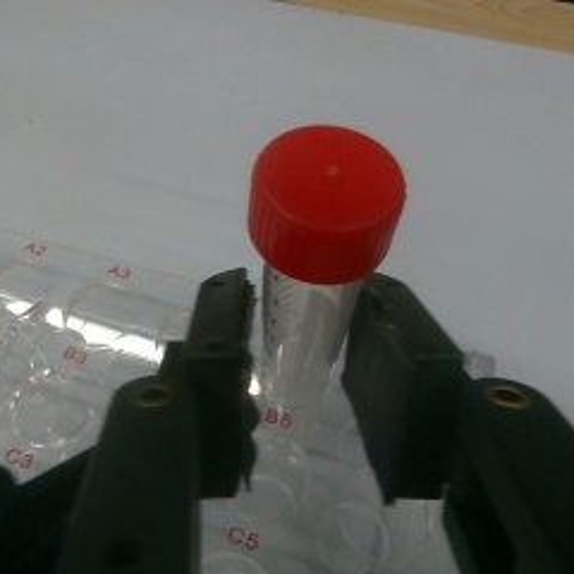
To grasp the smooth red plastic cap seen at (328, 175), what opening width is needed? (in cm) Leave out the unit.
Answer:
1.6
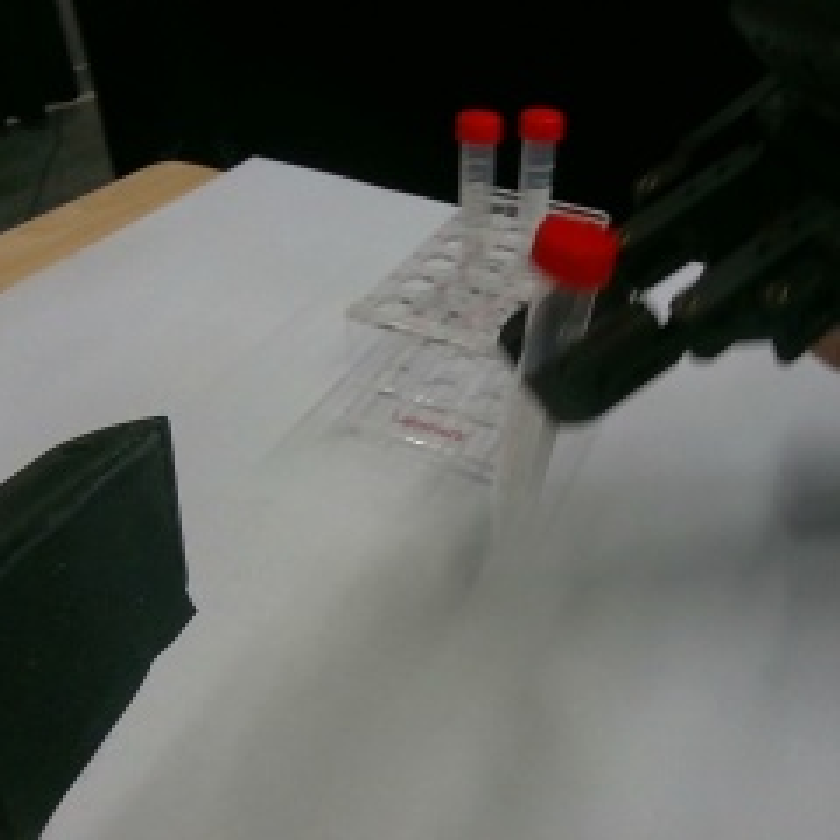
To grasp the cap seen at (575, 246), what opening width is needed? (in cm) Leave out the unit.
Answer:
2.1
